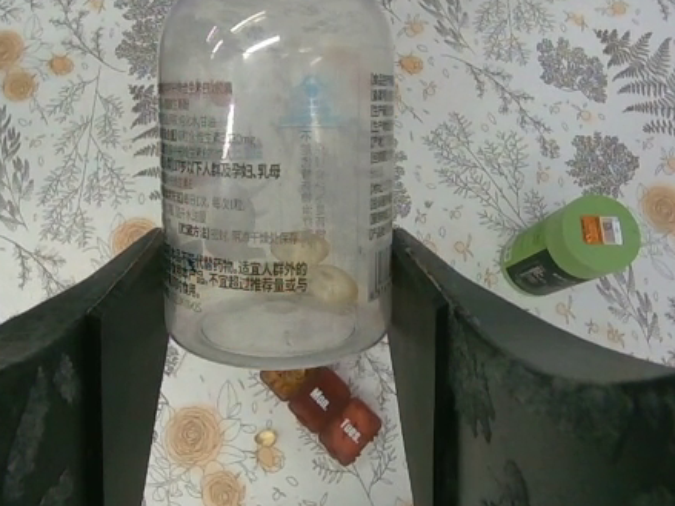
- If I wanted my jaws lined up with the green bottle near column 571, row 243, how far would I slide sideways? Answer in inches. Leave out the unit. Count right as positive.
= 7.1
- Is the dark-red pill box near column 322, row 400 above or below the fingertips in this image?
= Below
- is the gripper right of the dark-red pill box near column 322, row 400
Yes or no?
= No
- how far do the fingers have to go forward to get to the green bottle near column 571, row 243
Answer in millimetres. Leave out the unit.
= 120
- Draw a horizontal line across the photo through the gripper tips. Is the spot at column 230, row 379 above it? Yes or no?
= No
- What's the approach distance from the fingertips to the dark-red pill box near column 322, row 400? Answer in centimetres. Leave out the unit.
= 6.2
